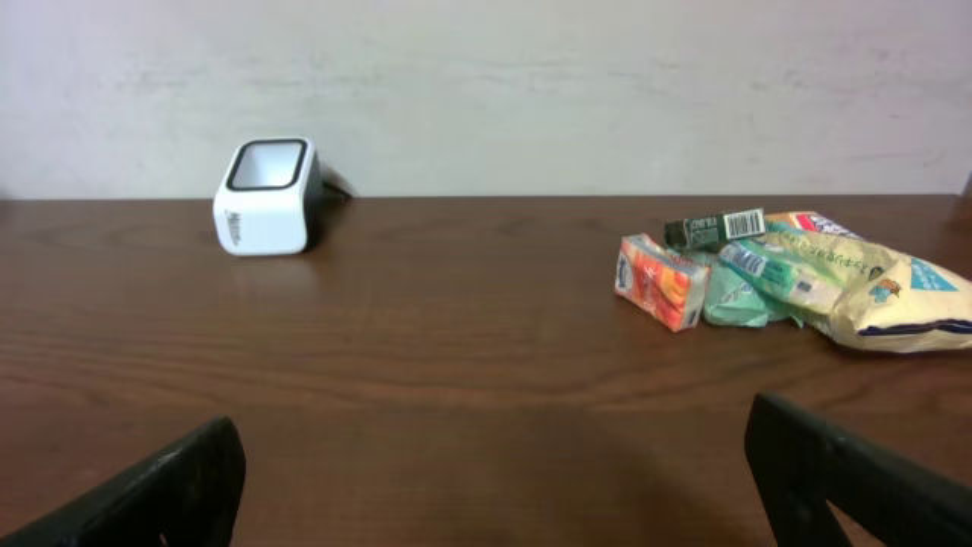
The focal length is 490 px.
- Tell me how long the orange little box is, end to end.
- 72 mm.
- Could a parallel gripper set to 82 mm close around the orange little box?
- Yes.
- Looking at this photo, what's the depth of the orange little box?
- 368 mm.
